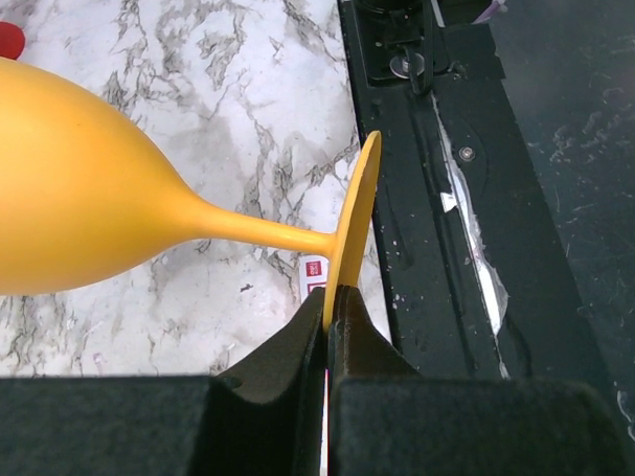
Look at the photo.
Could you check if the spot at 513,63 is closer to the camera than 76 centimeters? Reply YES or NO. YES.
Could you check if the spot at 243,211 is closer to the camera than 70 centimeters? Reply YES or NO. YES.
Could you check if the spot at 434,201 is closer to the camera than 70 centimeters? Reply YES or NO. YES.
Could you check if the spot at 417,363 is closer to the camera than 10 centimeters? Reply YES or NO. NO.
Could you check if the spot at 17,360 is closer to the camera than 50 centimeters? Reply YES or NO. YES.
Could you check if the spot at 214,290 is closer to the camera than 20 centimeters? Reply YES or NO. NO.
